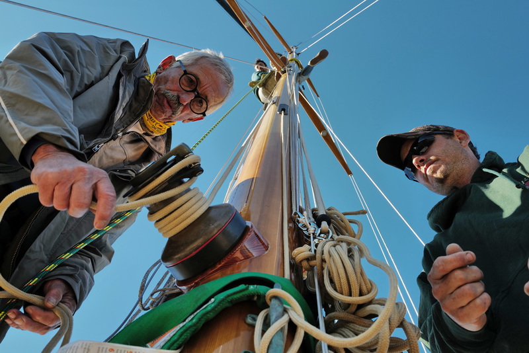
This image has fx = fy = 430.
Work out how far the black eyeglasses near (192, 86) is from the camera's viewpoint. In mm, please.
988

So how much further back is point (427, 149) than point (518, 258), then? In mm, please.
364

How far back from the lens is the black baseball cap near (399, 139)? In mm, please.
1172

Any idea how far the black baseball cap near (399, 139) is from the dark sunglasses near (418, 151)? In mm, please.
79

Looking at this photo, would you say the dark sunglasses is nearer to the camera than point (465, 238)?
no

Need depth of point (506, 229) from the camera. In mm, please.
768

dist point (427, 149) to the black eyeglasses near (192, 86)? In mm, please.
610

